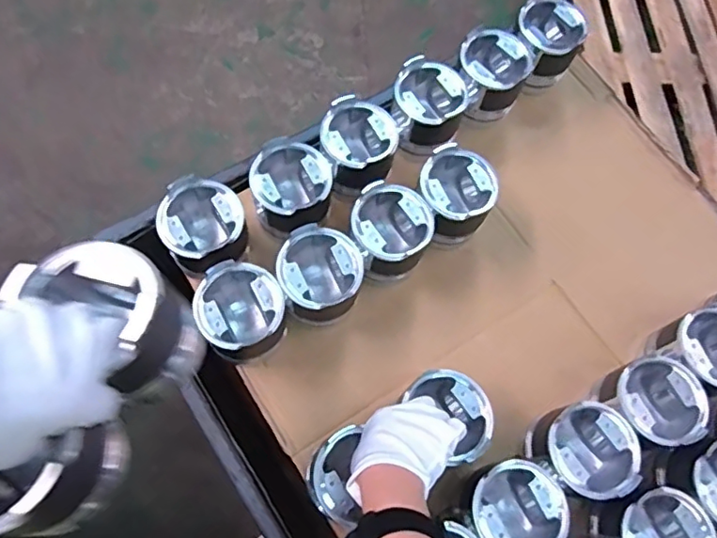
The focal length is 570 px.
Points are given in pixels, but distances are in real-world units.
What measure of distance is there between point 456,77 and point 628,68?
1.09 meters

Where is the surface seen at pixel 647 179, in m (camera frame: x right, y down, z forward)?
(0.430, -0.133, 0.839)

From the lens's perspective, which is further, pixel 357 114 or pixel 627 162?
pixel 627 162

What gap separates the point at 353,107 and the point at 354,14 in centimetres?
115.2

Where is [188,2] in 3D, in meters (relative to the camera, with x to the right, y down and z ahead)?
(-0.528, -0.826, 1.755)

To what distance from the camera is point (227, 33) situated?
1.73 meters

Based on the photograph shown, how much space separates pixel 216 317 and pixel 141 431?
0.79 metres

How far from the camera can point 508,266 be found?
0.78m

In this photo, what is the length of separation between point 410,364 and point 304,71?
3.995ft

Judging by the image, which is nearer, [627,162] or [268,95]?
[627,162]

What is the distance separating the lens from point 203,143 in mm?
1681

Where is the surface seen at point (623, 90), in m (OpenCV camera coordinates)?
(0.726, -0.487, 1.548)

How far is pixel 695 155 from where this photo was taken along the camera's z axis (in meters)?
1.47

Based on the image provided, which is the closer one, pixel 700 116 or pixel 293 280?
pixel 293 280

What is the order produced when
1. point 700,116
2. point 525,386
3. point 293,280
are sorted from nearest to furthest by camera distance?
point 293,280 < point 525,386 < point 700,116

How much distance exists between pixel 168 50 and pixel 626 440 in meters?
1.51

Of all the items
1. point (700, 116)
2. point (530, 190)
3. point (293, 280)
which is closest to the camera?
point (293, 280)

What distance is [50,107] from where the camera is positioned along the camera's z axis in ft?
5.28

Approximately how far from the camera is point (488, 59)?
0.81m

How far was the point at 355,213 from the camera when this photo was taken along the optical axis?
0.68 meters

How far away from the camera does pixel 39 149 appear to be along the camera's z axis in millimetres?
1593

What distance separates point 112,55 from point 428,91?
1252mm

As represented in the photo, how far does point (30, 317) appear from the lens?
34.1 cm
